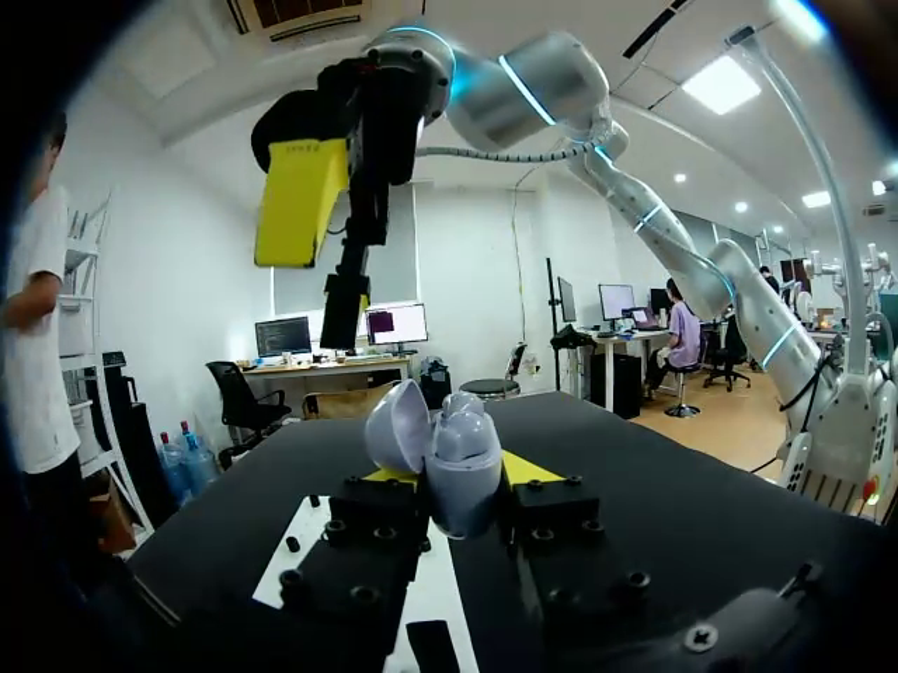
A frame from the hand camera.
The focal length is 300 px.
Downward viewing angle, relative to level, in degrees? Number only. 2
